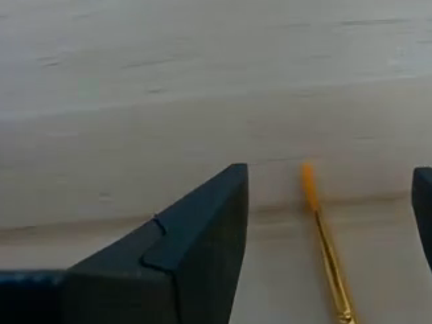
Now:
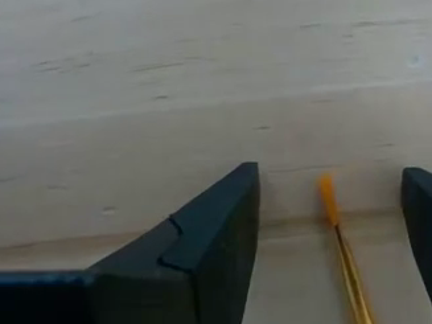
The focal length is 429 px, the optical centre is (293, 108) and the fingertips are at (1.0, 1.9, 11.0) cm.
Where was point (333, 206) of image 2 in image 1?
[314, 195]
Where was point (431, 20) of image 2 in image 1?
[411, 20]
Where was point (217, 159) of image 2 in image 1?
[207, 151]
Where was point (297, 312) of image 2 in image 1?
[280, 293]
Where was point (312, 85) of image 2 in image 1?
[297, 80]
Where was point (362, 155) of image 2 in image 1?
[343, 147]
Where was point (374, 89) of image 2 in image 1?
[357, 85]
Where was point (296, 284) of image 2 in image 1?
[279, 268]
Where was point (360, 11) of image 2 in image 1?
[344, 11]
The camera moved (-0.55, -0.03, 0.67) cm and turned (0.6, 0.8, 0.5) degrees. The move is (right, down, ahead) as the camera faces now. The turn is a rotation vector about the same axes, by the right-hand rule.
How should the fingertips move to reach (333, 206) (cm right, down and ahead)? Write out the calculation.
In image 1: (314, 195)
Lens distortion: small
Corrected for the turn = (314, 195) rotated by (-0.6, -0.8, -0.5) degrees = (309, 199)
Parallax in x = 309 − 333 = -24 px
Pixels from centre = 309 − 293 = 16 px
Depth = (focal length × move right − pixels from centre × move ahead) / parallax = (429 × (-0.55) − 16 × 0.67) / (-24) = (-235.95 − 10.72) / (-24) = -246.67 / (-24) = 10.3 cm
Right of the camera = (x − centre x) × depth / focal length = (333 − 293) × 10.3 / 429 = 1.0 cm
Down from the camera = (y − centre y) × depth / focal length = (206 − 108) × 10.3 / 429 = 2.4 cm
From the fingertips = (right, down, depth) − fingertips = (1.0, 2.4, 10.3) − (1.0, 1.9, 11.0) = (0.0, 0.5, -0.7) cm
Is that point where the fingertips would close? yes
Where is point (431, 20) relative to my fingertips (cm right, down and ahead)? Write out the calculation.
In image 1: (411, 20)
Lens distortion: small
Corrected for the turn = (411, 20) rotated by (-0.6, -0.8, -0.5) degrees = (404, 24)
Parallax in x = 404 − 431 = -27 px
Pixels from centre = 404 − 293 = 111 px
Depth = (focal length × move right − pixels from centre × move ahead) / parallax = (429 × (-0.55) − 111 × 0.67) / (-27) = (-235.95 − 74.37) / (-27) = -310.32 / (-27) = 11.5 cm
Right of the camera = (x − centre x) × depth / focal length = (431 − 293) × 11.5 / 429 = 3.7 cm
Down from the camera = (y − centre y) × depth / focal length = (20 − 108) × 11.5 / 429 = -2.4 cm
From the fingertips = (right, down, depth) − fingertips = (3.7, -2.4, 11.5) − (1.0, 1.9, 11.0) = (2.7, -4.3, 0.5) cm
Is that point where the fingertips would close? no
